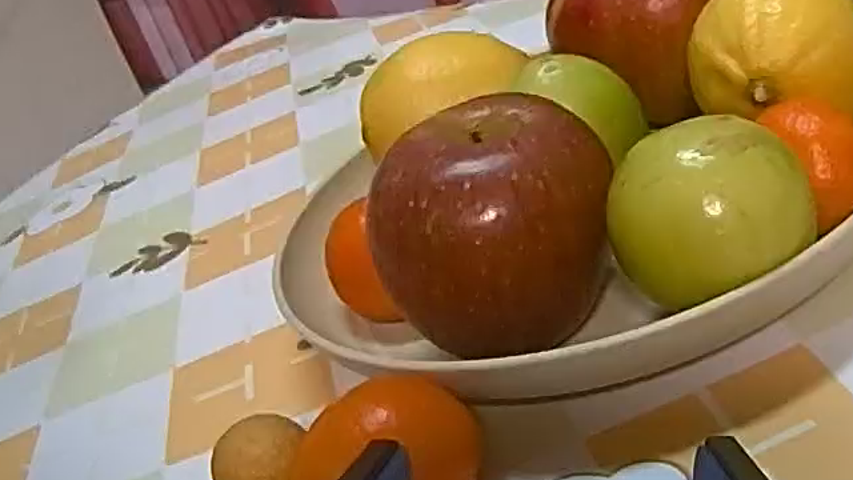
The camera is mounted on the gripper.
For the small round fruit at (711, 200), the width is 1.8 in.
Seen from the camera, the small orange at (821, 134) lies at a depth of 9.3 in.
The photo places the beige plate at a depth of 8.0 in.
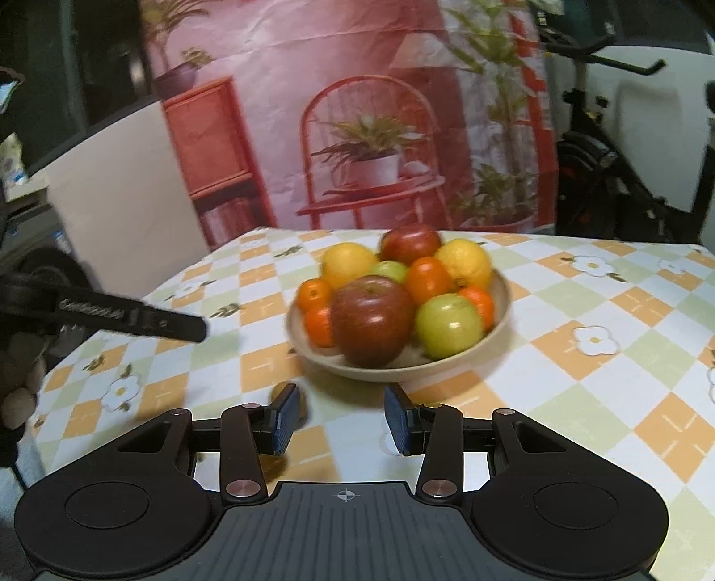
For the green apple at (447, 323), the width is 1.7 in.
Seen from the camera, the dark red apple at (373, 309) lies at a depth of 8.5 in.
The photo places the green apple at (447, 323) at a depth of 8.0 in.
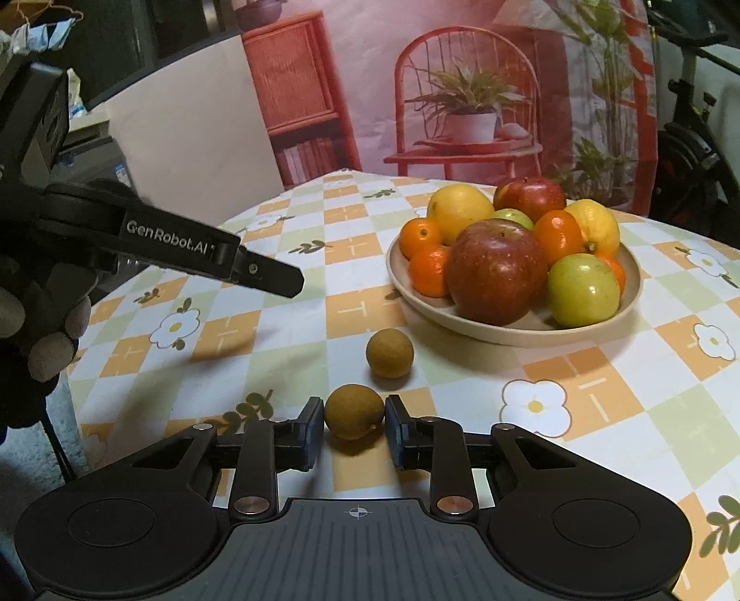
Seen from the camera, the dark red apple at (497, 266) lies at a depth of 6.7 in.
The photo places the green apple at (582, 285) at a depth of 6.1 in.
